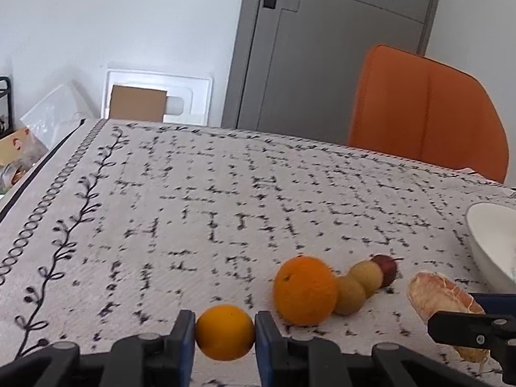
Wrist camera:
Q1. If the white plate @ x=497, y=229 were slid to the small orange fruit @ x=305, y=290, which way would it move in the image, down or up?
A1. Down

Q2. Which 3D move takes the red fruit @ x=387, y=264 to the small orange fruit @ x=305, y=290, stated as camera left/right, up/down and forward/back distances?
A2. Left: 3 in, down: 0 in and back: 2 in

Q3. In camera depth, does carrying the small orange fruit @ x=305, y=290 to the white plate @ x=497, y=229 take it farther from the lens or closer to the lens?
A3. Farther

